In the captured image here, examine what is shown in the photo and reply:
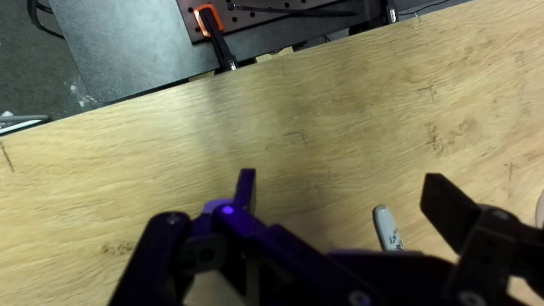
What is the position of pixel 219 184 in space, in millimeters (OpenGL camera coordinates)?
(-51, -28, -291)

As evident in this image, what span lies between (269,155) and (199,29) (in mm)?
227

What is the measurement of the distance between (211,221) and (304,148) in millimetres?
205

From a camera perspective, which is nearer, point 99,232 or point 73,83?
point 99,232

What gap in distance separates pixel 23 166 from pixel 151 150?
9.7cm

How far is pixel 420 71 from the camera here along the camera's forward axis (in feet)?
1.094

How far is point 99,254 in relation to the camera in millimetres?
272

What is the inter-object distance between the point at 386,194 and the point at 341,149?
0.247ft

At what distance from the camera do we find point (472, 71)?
1.150 feet

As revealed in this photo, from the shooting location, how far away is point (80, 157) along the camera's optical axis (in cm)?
26.0

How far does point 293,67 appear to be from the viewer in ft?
0.978

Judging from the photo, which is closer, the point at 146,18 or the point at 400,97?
the point at 400,97

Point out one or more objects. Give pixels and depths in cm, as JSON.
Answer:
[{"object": "orange-and-black clamp", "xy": [215, 36], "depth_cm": 40.3}]

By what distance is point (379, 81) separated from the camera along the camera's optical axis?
0.323 m

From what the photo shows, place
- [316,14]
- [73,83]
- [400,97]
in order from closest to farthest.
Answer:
[400,97] < [316,14] < [73,83]

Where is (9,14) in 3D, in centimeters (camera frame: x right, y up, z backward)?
(-80.1, 42.6, -94.9)

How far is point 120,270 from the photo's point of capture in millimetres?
278

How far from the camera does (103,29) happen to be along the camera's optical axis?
39.5 centimetres
